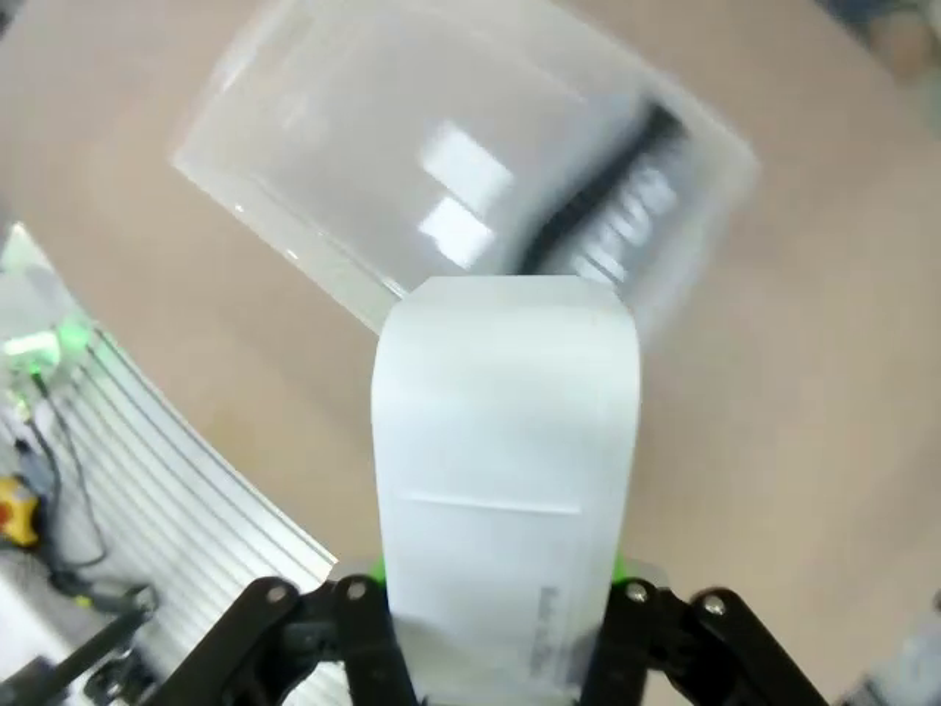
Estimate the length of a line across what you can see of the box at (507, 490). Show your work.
Physical size ≈ 4.4 cm
Edge pixels: (378, 490), (627, 490)
Size in pixels = 627 - 378 = 249 px
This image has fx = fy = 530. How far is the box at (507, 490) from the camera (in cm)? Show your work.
Depth = focal length × physical size / size in pixels = 530 × 4.4 / 249 = 9.4 cm
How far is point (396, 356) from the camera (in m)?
0.088
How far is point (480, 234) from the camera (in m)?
0.346
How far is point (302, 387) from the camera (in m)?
0.374
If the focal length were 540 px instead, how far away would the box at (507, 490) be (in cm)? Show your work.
Depth = focal length × physical size / size in pixels = 540 × 4.4 / 249 = 9.5 cm
